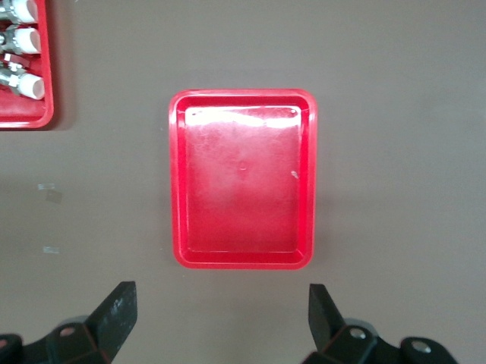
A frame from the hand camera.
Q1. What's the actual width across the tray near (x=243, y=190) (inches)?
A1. 10 inches

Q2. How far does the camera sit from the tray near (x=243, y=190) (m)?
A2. 0.57 metres

